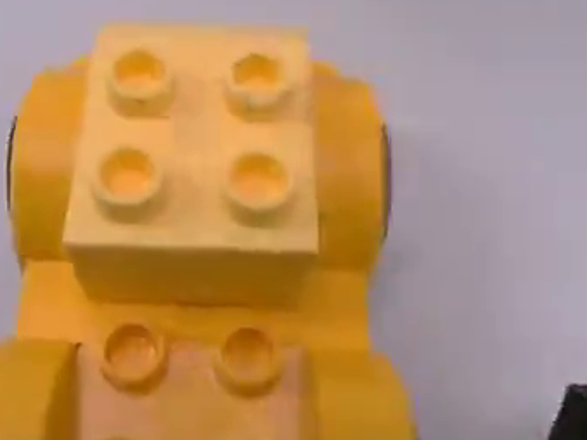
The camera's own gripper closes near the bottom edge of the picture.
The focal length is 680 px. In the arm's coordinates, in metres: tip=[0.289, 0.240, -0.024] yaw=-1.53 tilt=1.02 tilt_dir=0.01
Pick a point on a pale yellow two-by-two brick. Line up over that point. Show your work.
Pale yellow two-by-two brick: at (194, 146)
Spot straight below the gripper: (232, 428)
Gap right in the image ≈ -0.006 m
Gap up in the image ≈ 0.031 m
Image right, in the arm's axes = (cos(yaw), sin(yaw)) = (cos(-1.53), sin(-1.53)) = (0.041, -0.999)
Image up, in the arm's axes = (-sin(yaw), cos(yaw)) = (0.999, 0.041)
Move = gap right × image right + gap up × image up = -0.006 × (0.041, -0.999) + 0.031 × (0.999, 0.041) = (0.031, 0.007) m
Goal = tip + move = (0.289, 0.240) + (0.031, 0.007) = (0.320, 0.247) m
Distance to move = √(0.031² + 0.007²) = 0.032 m
Already lined up (within 0.02 m)? 0.032 ≥ 0.02, so no
